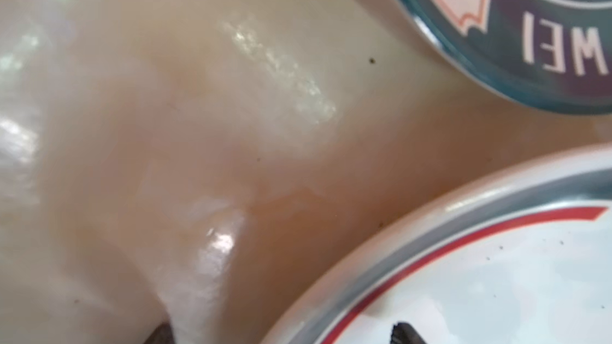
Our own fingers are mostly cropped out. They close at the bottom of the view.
Robot, is the lettered-rim plate @ <582, 52> under 0.2 m from your finger tips?
1) Yes
2) No
Answer:
1) Yes
How far is the lettered plate @ <578, 277> from the end of the gripper fingers?
1) 0.096 m
2) 0.198 m
Answer:
1) 0.096 m
